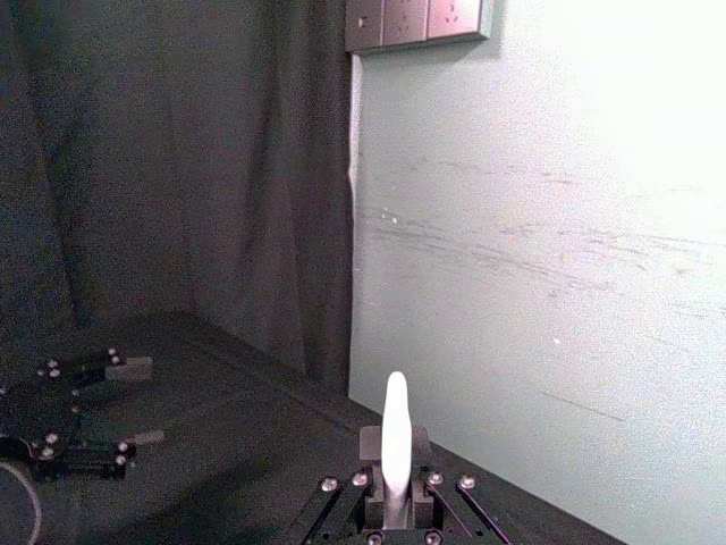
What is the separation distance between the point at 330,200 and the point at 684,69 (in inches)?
22.37

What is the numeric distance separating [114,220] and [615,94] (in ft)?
2.53

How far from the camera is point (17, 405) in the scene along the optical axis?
301mm

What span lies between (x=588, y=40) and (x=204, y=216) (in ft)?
2.17

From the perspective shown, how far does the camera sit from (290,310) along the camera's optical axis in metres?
0.92

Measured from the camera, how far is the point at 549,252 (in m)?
0.67

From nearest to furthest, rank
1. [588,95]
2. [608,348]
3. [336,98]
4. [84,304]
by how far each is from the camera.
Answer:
[588,95] < [608,348] < [84,304] < [336,98]

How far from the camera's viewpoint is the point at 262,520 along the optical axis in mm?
374

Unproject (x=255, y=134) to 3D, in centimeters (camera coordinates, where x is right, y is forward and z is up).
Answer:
(-19.3, 80.7, 25.1)

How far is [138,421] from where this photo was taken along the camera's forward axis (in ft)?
1.64

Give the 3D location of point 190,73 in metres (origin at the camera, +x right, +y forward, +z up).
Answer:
(-0.283, 0.728, 0.329)

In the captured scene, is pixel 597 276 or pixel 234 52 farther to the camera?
pixel 234 52

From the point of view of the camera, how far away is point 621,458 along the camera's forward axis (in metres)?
0.65

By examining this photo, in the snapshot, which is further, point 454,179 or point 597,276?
point 454,179

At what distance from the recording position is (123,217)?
74.1cm

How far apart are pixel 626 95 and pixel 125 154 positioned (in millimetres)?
737

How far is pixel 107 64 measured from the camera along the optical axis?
662 millimetres

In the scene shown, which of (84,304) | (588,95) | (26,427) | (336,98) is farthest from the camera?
(336,98)

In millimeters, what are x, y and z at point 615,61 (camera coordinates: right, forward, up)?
(327, 572, 273)

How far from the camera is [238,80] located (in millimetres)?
769

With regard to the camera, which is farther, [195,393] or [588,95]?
[588,95]

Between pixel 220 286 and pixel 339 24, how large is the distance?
1.743 feet

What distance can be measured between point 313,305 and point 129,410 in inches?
17.56
